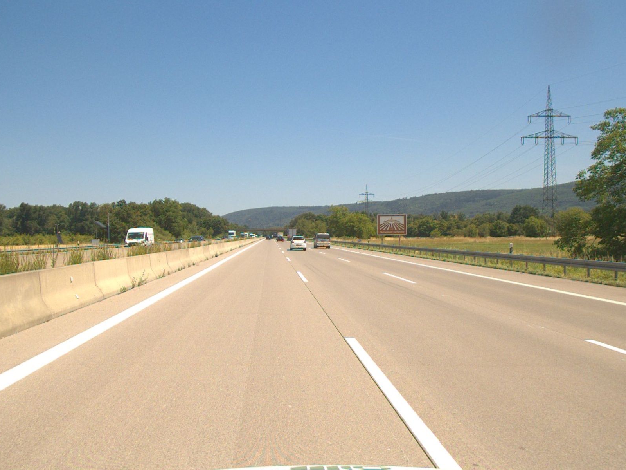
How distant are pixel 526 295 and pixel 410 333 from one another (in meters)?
8.15

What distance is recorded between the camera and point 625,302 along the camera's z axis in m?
15.9

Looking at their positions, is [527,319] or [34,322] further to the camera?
[527,319]

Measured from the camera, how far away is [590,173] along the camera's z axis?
38.4m

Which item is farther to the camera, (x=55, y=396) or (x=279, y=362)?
(x=279, y=362)

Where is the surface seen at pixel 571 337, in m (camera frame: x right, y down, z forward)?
(4.12, 1.55, 10.10)

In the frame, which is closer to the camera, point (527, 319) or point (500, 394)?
point (500, 394)

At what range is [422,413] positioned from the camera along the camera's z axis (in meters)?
5.65

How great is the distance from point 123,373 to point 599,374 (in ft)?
17.8

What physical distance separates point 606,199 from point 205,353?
135 feet

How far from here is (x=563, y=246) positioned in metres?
43.0

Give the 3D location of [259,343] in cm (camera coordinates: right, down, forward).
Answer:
(-76, 148, 906)

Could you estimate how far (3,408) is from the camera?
5.57m

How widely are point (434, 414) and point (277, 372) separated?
216 cm

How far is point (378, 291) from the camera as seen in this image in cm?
1785

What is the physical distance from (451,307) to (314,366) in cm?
724

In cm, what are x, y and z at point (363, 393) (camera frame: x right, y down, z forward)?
(50, 151, 636)

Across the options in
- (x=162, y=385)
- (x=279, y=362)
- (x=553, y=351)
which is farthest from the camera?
(x=553, y=351)

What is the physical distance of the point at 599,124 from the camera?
39.8 meters

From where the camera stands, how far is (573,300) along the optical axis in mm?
16165

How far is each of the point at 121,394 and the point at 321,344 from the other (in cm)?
352

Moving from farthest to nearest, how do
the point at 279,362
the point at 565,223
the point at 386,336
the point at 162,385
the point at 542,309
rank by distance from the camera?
the point at 565,223 → the point at 542,309 → the point at 386,336 → the point at 279,362 → the point at 162,385

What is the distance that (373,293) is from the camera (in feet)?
56.6
